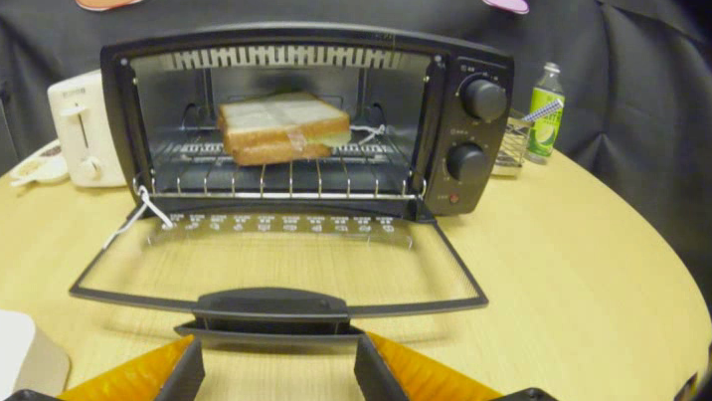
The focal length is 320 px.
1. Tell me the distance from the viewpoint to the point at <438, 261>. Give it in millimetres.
Approx. 260 mm
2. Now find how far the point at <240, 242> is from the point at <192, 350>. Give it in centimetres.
Approx. 14.8 cm
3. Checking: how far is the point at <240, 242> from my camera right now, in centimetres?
Approx. 25.2 cm
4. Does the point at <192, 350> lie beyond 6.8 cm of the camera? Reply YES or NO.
YES
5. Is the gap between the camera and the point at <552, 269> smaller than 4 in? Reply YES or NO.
NO
